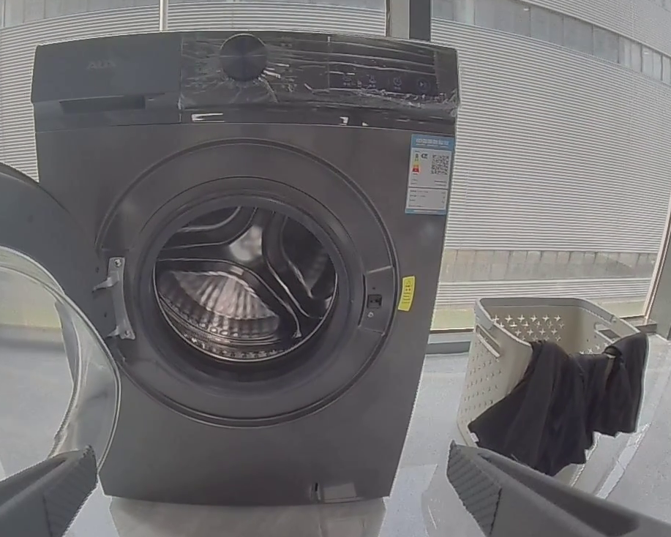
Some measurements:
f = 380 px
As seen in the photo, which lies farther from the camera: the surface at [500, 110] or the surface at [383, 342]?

surface at [500, 110]

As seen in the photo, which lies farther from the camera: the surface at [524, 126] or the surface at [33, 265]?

surface at [524, 126]

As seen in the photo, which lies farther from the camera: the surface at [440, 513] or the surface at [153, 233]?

surface at [440, 513]

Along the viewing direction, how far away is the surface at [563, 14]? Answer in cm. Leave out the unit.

115.8

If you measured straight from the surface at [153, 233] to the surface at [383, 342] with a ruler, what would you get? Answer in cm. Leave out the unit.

38.7

